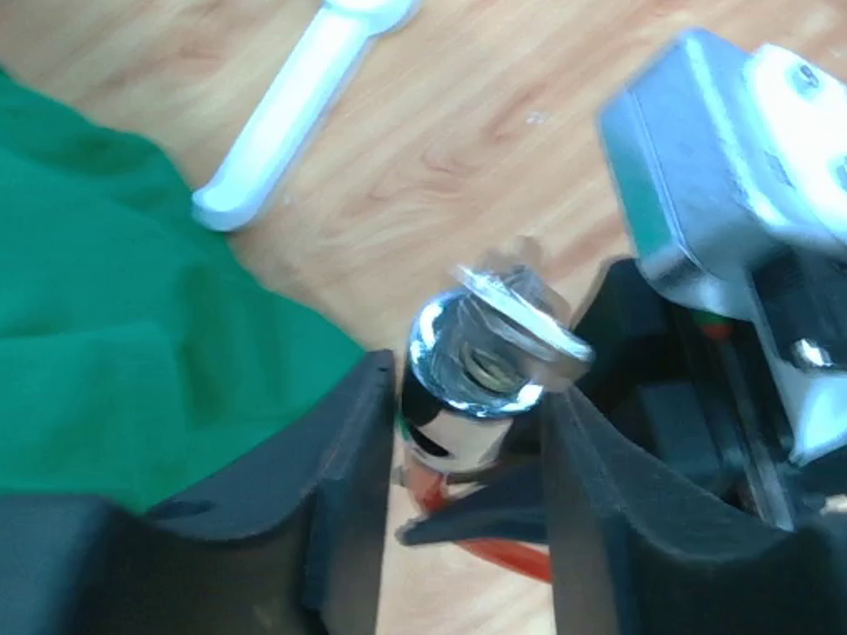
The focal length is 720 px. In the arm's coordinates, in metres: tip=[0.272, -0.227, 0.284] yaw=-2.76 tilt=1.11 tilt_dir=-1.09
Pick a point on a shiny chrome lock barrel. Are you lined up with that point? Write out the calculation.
Shiny chrome lock barrel: at (496, 354)
Going straight down, the gripper lands at: (472, 388)
Gap right in the image ≈ 0.011 m
Gap up in the image ≈ 0.001 m
Image right, in the arm's axes = (cos(yaw), sin(yaw)) = (cos(-2.76), sin(-2.76)) = (-0.928, -0.372)
Image up, in the arm's axes = (-sin(yaw), cos(yaw)) = (0.372, -0.928)
Move = gap right * image right + gap up * image up = 0.011 * (-0.928, -0.372) + 0.001 * (0.372, -0.928) = (-0.010, -0.005) m
Target = tip + move = (0.272, -0.227) + (-0.010, -0.005) = (0.262, -0.232) m
Length of the move = sqrt((-0.010)^2 + (-0.005)^2) = 0.011 m
Lined up (within 0.02 m)? 0.011 < 0.02, so yes
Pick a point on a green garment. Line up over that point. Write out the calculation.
Green garment: at (24, 340)
Going straight down, the gripper lands at: (472, 388)
Gap right in the image ≈ -0.147 m
Gap up in the image ≈ 0.019 m
Image right, in the arm's axes = (cos(yaw), sin(yaw)) = (cos(-2.76), sin(-2.76)) = (-0.928, -0.372)
Image up, in the arm's axes = (-sin(yaw), cos(yaw)) = (0.372, -0.928)
Move = gap right * image right + gap up * image up = -0.147 * (-0.928, -0.372) + 0.019 * (0.372, -0.928) = (0.143, 0.037) m
Target = tip + move = (0.272, -0.227) + (0.143, 0.037) = (0.415, -0.190) m
Length of the move = sqrt(0.143^2 + 0.037^2) = 0.148 m
Lined up before moving (within 0.02 m)? 0.148 >= 0.02, so no
